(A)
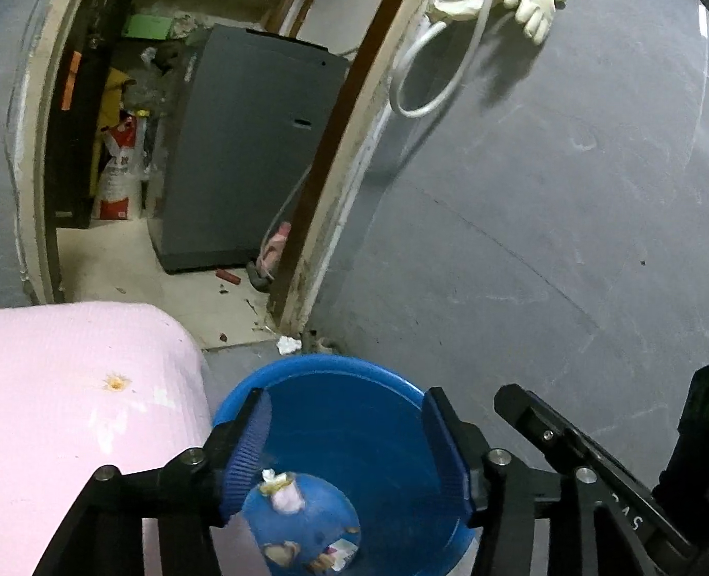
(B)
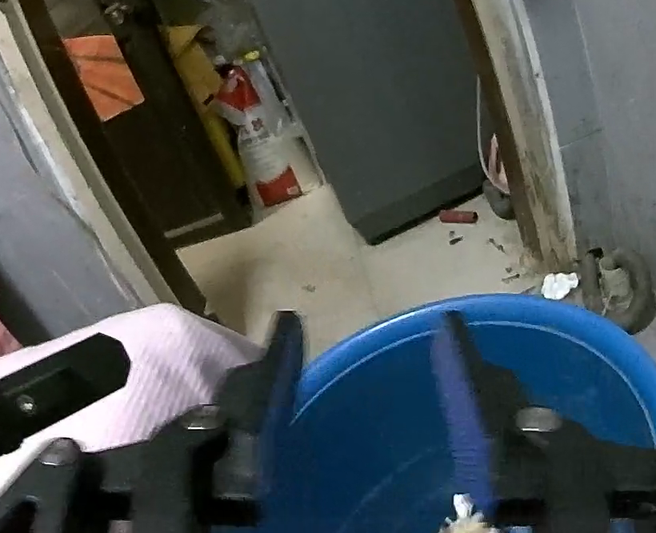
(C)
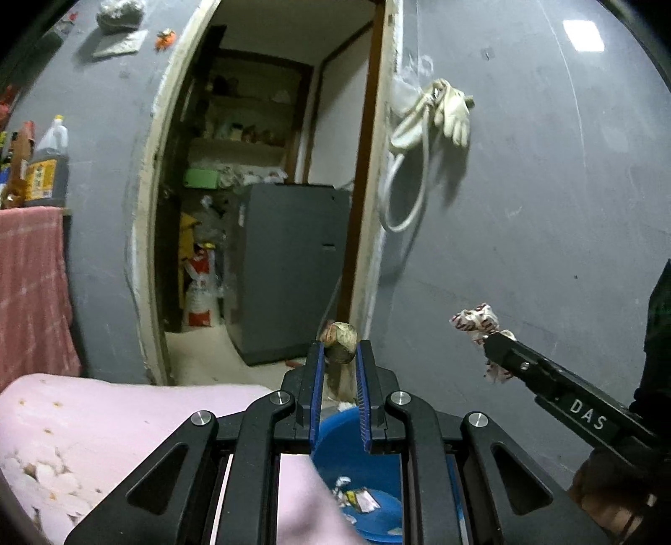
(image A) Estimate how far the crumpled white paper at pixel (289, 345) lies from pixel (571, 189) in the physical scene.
approximately 831 millimeters

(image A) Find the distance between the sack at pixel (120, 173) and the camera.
approximately 1045 millimeters

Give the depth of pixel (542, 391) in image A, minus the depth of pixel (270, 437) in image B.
424 millimeters

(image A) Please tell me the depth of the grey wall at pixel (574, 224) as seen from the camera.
approximately 460 millimeters

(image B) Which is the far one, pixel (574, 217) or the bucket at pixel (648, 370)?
pixel (574, 217)

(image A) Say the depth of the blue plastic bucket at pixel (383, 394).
approximately 361 millimeters

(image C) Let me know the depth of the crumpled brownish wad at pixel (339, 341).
approximately 118 millimeters

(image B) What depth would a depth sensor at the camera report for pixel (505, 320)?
approximately 314 millimeters

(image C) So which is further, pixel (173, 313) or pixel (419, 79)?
pixel (173, 313)

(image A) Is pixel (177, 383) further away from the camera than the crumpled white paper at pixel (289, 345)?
no

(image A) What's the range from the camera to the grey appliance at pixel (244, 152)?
approximately 893 millimeters

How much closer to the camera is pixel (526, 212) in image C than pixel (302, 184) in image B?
1174 millimeters

